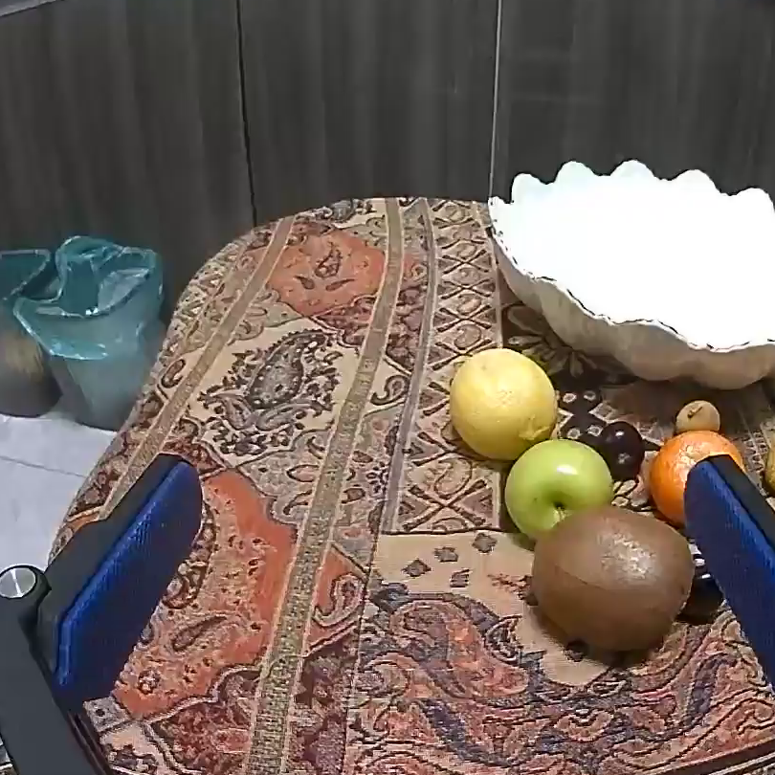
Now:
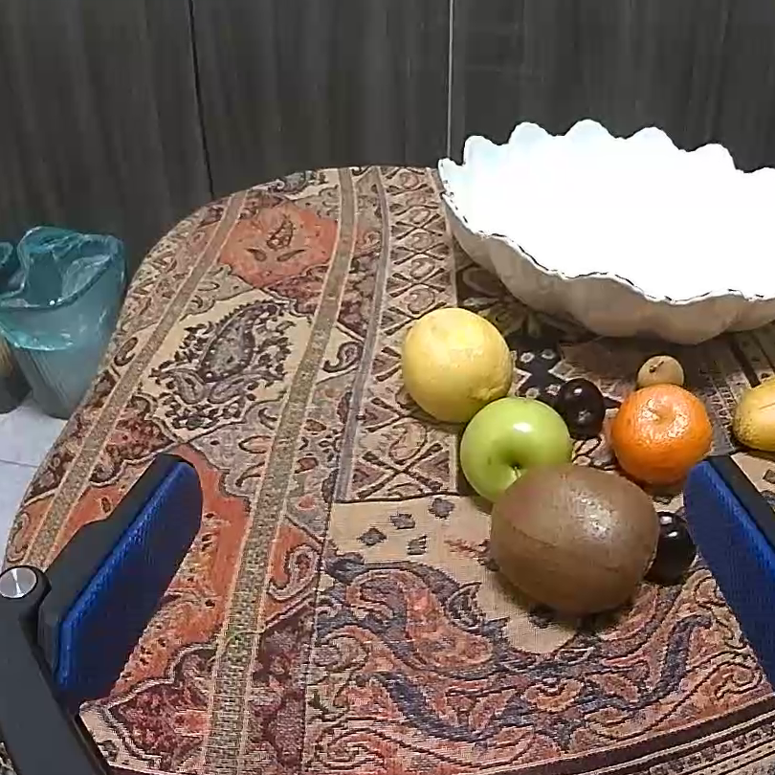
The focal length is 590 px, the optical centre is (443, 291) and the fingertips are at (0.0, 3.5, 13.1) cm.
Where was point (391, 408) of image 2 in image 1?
[437, 442]
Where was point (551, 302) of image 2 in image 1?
[595, 345]
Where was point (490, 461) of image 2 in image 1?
[535, 501]
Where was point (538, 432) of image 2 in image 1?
[582, 475]
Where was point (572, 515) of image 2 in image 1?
[613, 556]
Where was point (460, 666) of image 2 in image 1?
[497, 695]
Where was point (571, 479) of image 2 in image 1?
[613, 521]
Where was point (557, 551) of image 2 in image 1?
[595, 590]
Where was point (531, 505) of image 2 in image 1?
[572, 544]
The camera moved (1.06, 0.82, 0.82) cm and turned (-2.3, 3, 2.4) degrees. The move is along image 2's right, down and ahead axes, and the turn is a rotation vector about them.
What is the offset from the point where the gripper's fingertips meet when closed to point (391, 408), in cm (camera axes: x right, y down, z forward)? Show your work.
Match in image 1: (437, 442)
Lens distortion: small
Corrected for the turn = (437, 442) rotated by (2.3, -3, -2.4) degrees = (412, 418)
Disparity in x = 412 - 391 = 21 px
Pixels from centre = 412 - 443 = -31 px
Depth = (focal length * move right - pixels from centre * move ahead) / disparity = (590 * 1.06 - (-31) * 0.82) / 21 = (625.4 - (-25.42)) / 21 = 650.82 / 21 = 31.0 cm
Right of the camera: about -2.7 cm
Down from the camera: about 6.3 cm
From the fingertips = (right, down, depth) - fingertips = (-2.7, 6.3, 31.0) - (0.0, 3.5, 13.1) = (-2.7, 2.8, 17.9) cm
Would the fingertips close on that exact spot? no
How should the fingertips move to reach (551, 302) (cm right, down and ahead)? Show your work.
Match in image 1: (595, 345)
Lens distortion: too large to triangulate
Depth: about 33.4 cm
Right of the camera = (x - centre x) * depth / focal length = (551 - 443) * 33.4 / 590 = 6.1 cm
Down from the camera = (y - centre y) * depth / focal length = (302 - 291) * 33.4 / 590 = 0.6 cm
From the fingertips = (right, down, depth) - fingertips = (6.1, 0.6, 33.4) - (0.0, 3.5, 13.1) = (6.1, -2.9, 20.3) cm
Would the fingertips close on that exact spot? no
